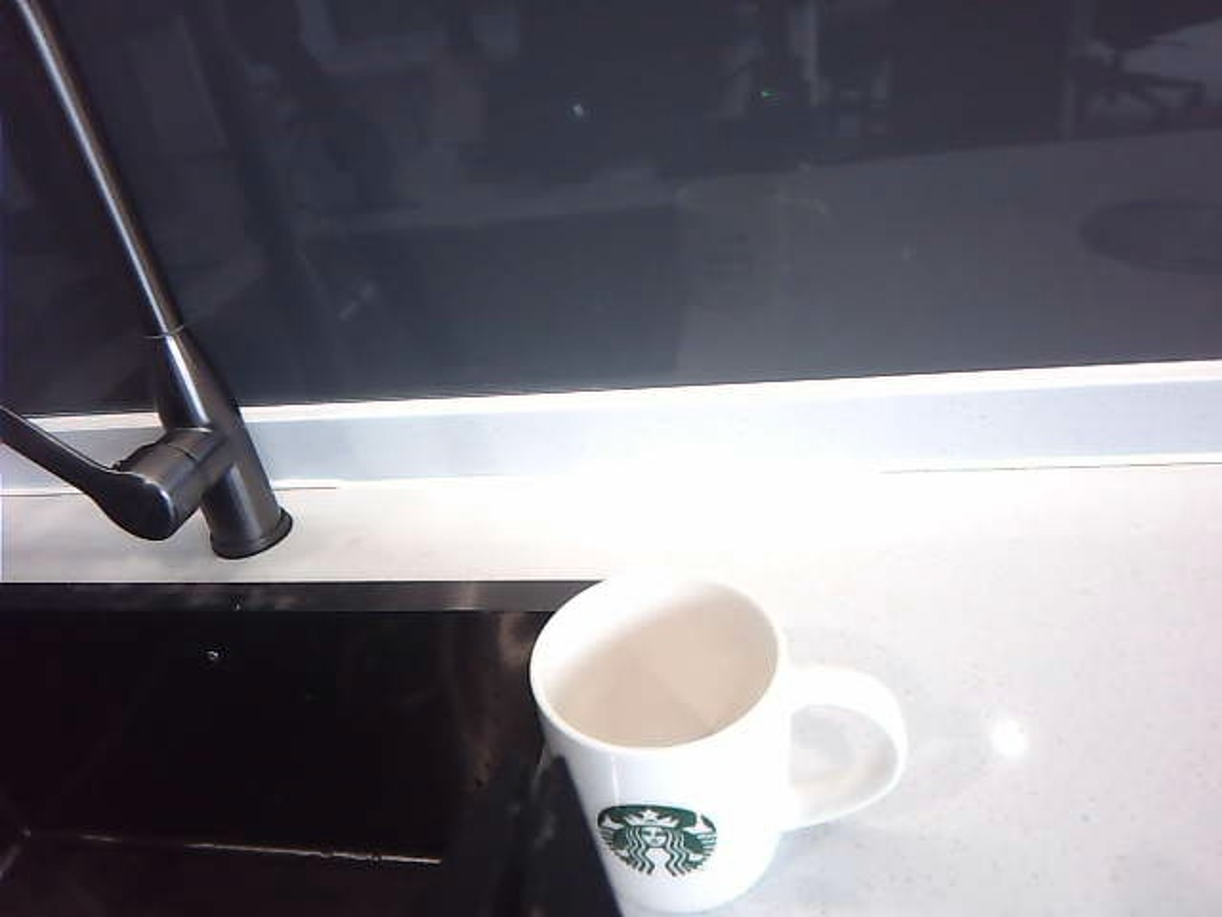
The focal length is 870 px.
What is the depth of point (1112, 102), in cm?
41.9
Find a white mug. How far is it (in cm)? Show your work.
Location: (642, 650)
Edge pixels: (655, 577), (776, 843)
Size in pixels = √((776 - 655)² + (843 - 577)²) = 292 px
Physical size ≈ 10.0 cm
Distance = focal length × physical size / size in pixels = 870 × 10.0 / 292 = 29.8 cm
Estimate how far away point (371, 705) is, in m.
0.419
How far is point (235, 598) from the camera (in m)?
0.493
